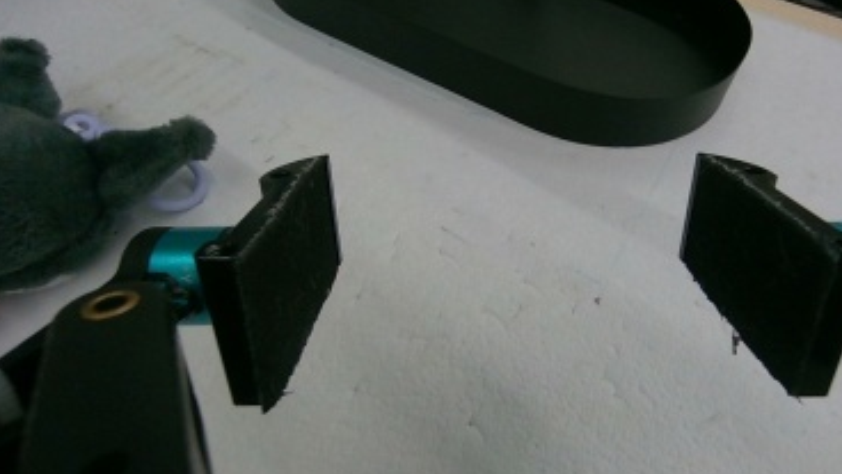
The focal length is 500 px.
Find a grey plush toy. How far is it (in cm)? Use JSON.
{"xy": [65, 179], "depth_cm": 15.4}
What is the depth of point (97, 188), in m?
0.163
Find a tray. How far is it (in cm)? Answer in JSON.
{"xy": [577, 30], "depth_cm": 29.0}
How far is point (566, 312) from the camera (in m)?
0.176
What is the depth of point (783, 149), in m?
0.244
